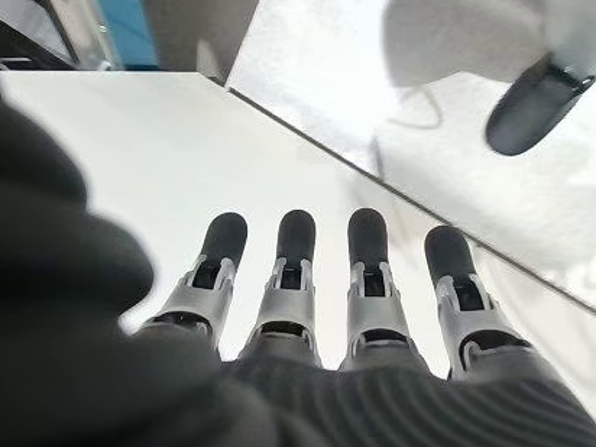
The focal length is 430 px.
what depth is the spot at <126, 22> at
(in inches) Approx. 15.2 in
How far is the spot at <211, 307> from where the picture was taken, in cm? Approx. 10.1 cm
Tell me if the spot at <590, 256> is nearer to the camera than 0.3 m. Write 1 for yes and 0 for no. 0
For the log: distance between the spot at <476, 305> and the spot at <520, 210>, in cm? Approx. 48.1 cm
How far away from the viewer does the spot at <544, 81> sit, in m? Approx. 0.449 m
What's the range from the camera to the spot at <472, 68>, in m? Approx. 0.496 m
